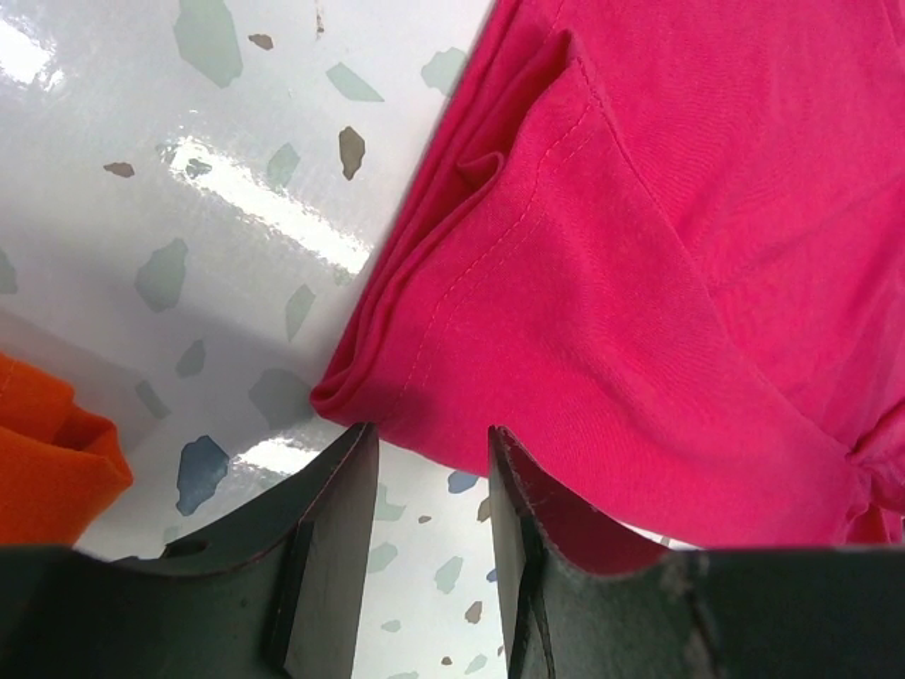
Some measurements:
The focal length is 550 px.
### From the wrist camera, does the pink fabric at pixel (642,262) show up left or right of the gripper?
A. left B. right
B

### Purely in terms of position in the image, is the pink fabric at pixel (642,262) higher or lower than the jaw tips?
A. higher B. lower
A

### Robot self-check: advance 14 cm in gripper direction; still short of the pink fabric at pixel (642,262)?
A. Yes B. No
B

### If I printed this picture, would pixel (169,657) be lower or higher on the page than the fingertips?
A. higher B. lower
B

